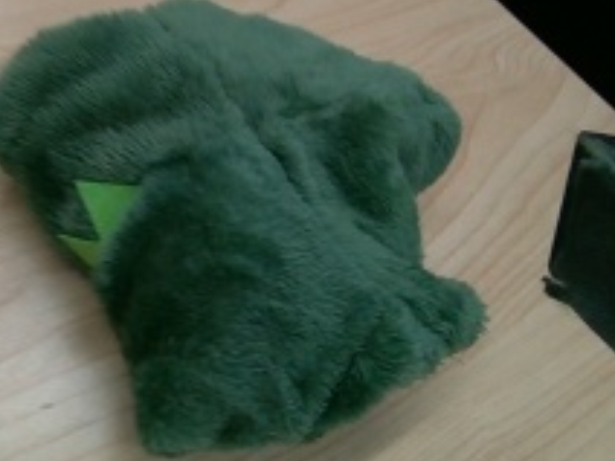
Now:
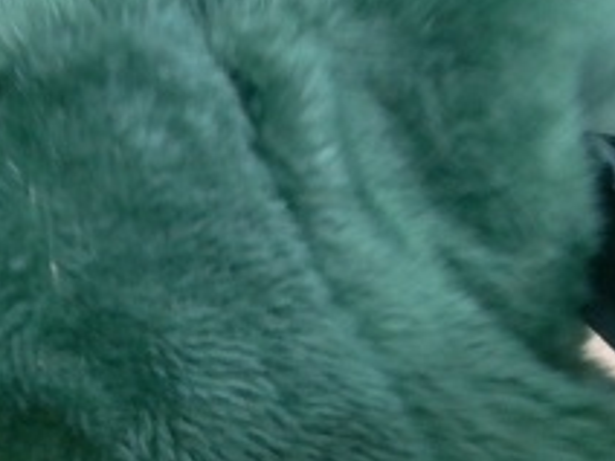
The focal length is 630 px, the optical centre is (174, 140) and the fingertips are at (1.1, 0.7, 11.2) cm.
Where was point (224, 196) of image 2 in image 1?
[282, 194]
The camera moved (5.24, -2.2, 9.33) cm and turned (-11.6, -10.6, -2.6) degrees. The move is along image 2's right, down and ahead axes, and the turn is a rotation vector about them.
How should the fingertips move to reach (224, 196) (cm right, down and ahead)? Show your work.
Match in image 1: (282, 194)
Lens distortion: small
Corrected for the turn = (282, 194) rotated by (11.6, 10.6, 2.6) degrees = (408, 73)
Parallax in x = 408 - 224 = 184 px
Pixels from centre = 408 - 174 = 234 px
Depth = (focal length * move right - pixels from centre * move ahead) / parallax = (630 * 5.24 - 234 * 9.33) / 184 = (3301.2 - 2183.22) / 184 = 1117.98 / 184 = 6.1 cm
Right of the camera = (x - centre x) * depth / focal length = (224 - 174) * 6.1 / 630 = 0.5 cm
Down from the camera = (y - centre y) * depth / focal length = (196 - 140) * 6.1 / 630 = 0.5 cm
Offset = (right, down, depth) - fingertips = (0.5, 0.5, 6.1) - (1.1, 0.7, 11.2) = (-0.6, -0.2, -5.1) cm
Between the fingers? maybe
